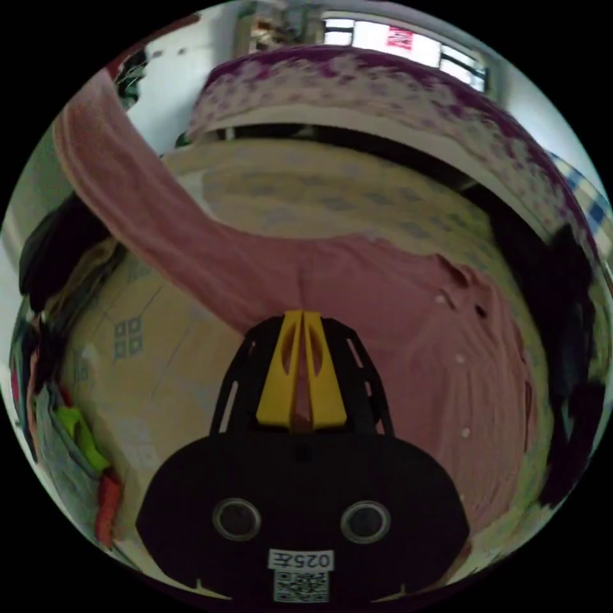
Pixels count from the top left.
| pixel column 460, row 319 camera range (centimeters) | 23.4 |
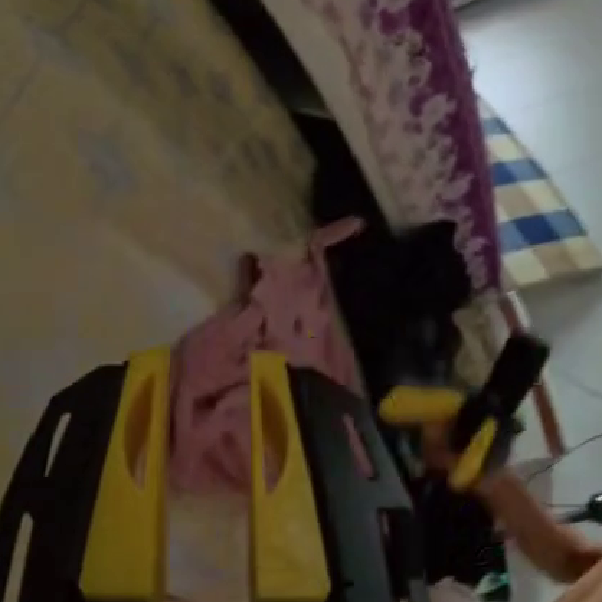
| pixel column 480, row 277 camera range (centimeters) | 164.9 |
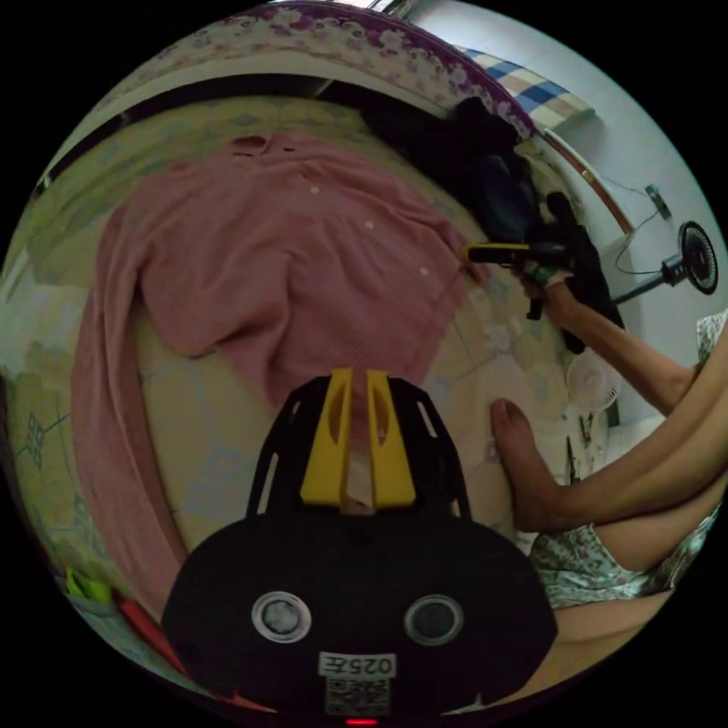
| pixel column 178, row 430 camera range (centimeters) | 13.6 |
